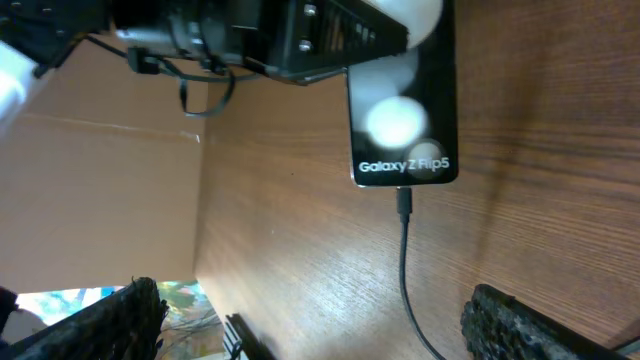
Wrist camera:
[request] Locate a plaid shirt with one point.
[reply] There isn't a plaid shirt in this view.
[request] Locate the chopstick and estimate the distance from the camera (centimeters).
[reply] I can't spot any chopstick.
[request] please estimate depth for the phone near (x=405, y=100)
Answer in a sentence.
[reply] I'd estimate 21.0 centimeters.
